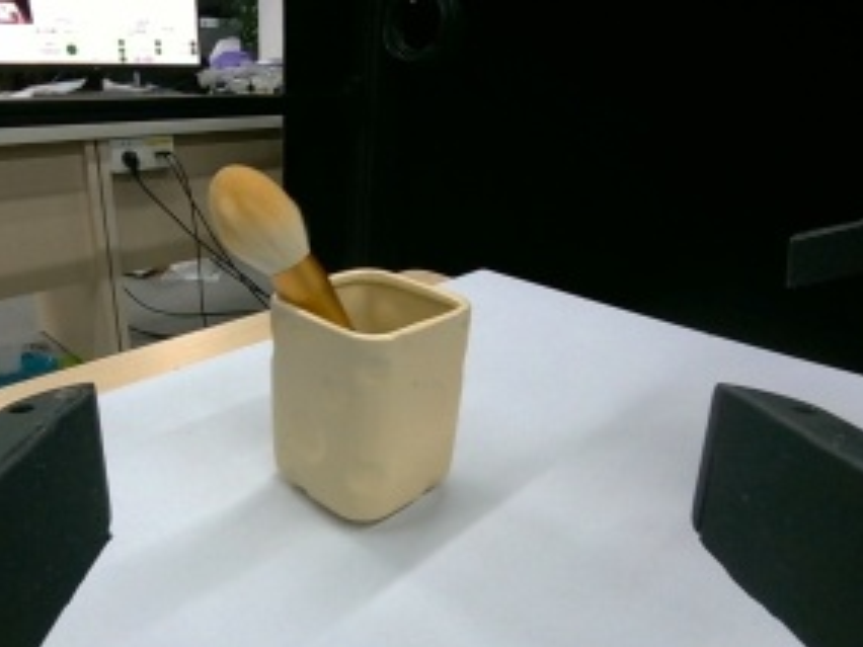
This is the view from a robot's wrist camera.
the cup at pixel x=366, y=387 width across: 10 centimeters.
